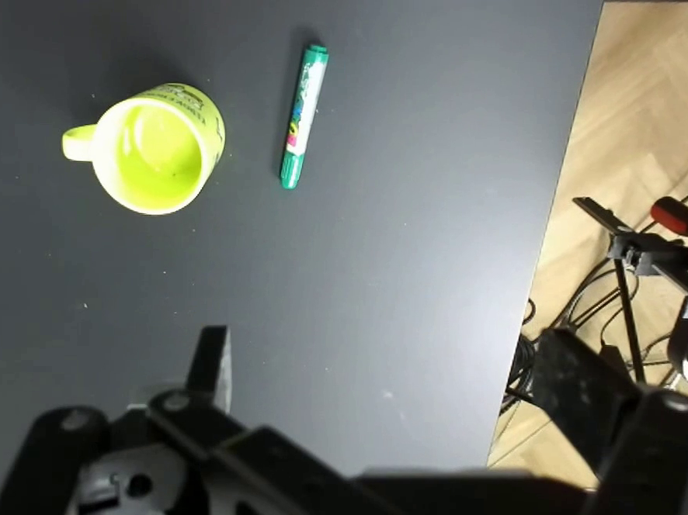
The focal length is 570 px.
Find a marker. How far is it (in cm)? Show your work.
Location: (315, 55)
Opposite edges: (284, 187), (318, 45)
Size in the image = sqrt((318 - 284)^2 + (187 - 45)^2) = 146 px
True size: about 11.9 cm
Depth = focal length * true size / size in the image = 570 * 11.9 / 146 = 46.5 cm
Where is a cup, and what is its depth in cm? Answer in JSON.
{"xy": [153, 144], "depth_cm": 50.3}
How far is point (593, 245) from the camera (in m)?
1.35
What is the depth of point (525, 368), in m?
1.48
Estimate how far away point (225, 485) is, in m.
0.09
